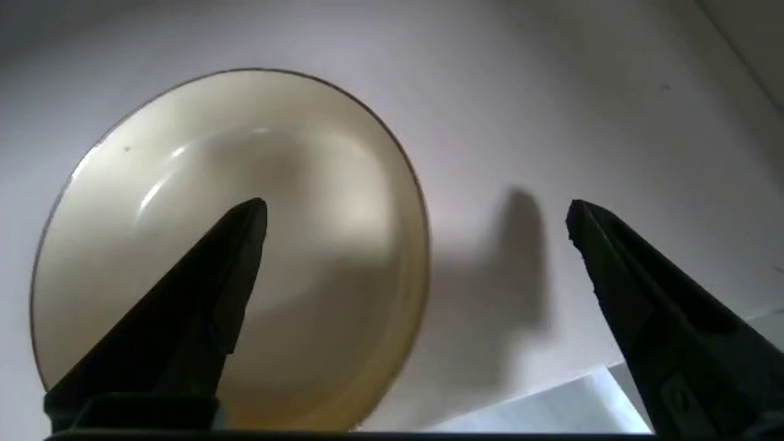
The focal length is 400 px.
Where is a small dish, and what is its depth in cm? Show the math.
Pixel: (311, 245)
Endpoints: (54, 207), (429, 283)
Size in pixels = sqrt((429 - 54)^2 + (283 - 207)^2) = 383 px
True size: about 14.5 cm
Depth = focal length * true size / size in pixels = 400 * 14.5 / 383 = 15.1 cm
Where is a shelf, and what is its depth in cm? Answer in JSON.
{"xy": [576, 110], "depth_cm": 15.5}
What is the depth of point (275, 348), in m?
0.153
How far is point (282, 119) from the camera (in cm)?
16.2
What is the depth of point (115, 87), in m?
0.197
